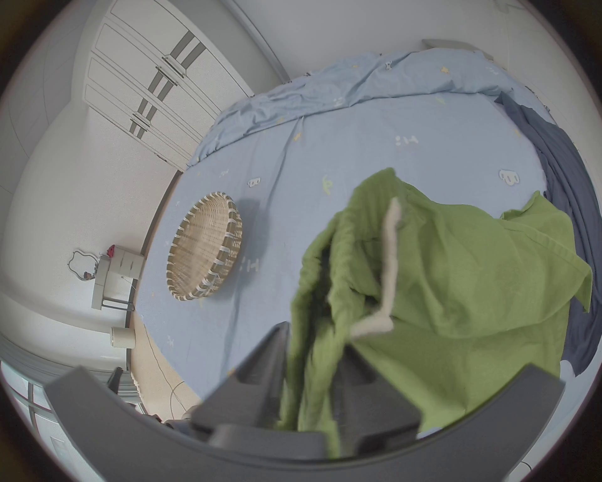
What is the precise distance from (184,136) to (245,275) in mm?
1739

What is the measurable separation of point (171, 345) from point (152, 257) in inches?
20.57

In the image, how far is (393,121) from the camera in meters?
0.304

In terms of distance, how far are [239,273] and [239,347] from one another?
0.504 feet

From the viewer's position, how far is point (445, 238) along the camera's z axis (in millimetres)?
166

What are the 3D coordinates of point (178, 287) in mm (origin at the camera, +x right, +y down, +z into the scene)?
(-316, 120, 354)

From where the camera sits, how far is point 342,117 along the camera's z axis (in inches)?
15.20

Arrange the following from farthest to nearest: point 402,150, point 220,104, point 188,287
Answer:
point 220,104, point 188,287, point 402,150

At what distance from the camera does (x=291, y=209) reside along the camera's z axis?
1.112ft

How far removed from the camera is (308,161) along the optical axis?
1.222 feet

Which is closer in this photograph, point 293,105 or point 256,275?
point 256,275

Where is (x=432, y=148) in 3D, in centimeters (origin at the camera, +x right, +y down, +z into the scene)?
(26.5, -18.5, 23.9)

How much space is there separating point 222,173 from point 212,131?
0.519 m

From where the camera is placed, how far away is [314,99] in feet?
1.424

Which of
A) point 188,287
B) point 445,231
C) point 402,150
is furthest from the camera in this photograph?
point 188,287

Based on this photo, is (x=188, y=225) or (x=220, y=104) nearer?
(x=188, y=225)

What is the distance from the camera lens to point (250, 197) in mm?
420

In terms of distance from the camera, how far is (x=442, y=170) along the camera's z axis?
219 mm

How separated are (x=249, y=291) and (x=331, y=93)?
2.019ft

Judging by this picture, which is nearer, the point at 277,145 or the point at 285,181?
the point at 285,181

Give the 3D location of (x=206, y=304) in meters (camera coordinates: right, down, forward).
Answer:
(-0.235, 0.158, 0.358)

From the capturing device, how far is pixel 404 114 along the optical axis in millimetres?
297
